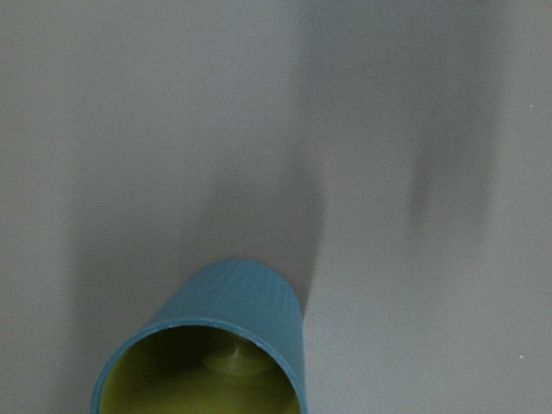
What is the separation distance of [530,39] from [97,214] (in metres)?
0.26

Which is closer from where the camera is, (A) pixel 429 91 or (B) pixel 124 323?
(A) pixel 429 91

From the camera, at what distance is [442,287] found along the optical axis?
229 mm

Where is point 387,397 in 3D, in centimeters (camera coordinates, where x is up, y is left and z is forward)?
(-11.5, -6.6, 23.8)

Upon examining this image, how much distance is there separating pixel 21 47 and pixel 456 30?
0.798 feet

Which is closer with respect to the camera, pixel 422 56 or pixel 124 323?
pixel 422 56

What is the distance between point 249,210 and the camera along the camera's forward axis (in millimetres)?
231

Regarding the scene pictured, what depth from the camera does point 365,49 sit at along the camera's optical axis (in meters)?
0.22

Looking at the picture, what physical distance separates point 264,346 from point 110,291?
139 millimetres

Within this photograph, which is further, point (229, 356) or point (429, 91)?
point (229, 356)

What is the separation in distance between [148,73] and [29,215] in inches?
4.40

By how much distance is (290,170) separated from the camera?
22.7cm

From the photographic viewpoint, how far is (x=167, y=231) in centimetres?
23.5

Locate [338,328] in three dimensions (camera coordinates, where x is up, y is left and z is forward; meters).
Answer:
(-0.072, -0.036, 0.235)

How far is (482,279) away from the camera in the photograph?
227 millimetres

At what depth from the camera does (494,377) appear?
23.3 cm

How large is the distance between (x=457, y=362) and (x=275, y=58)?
20.4 centimetres

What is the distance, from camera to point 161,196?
233 mm

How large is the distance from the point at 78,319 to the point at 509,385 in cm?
26.1

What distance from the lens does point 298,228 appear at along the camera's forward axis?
230mm

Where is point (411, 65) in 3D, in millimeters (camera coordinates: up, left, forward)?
(76, -73, 216)
